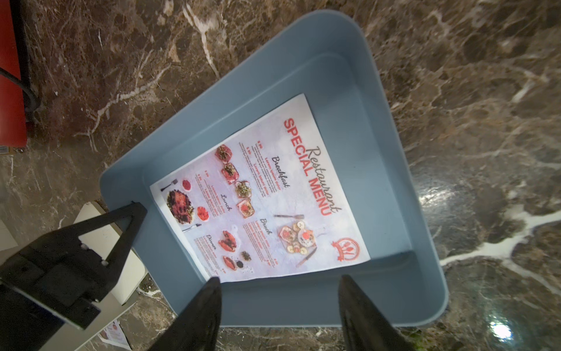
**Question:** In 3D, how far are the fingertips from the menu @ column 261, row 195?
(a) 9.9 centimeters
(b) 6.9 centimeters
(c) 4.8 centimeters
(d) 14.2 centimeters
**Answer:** (a) 9.9 centimeters

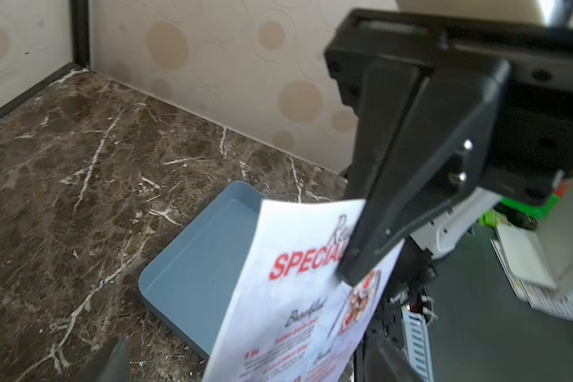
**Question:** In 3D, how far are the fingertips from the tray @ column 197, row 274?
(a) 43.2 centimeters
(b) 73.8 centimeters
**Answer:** (a) 43.2 centimeters

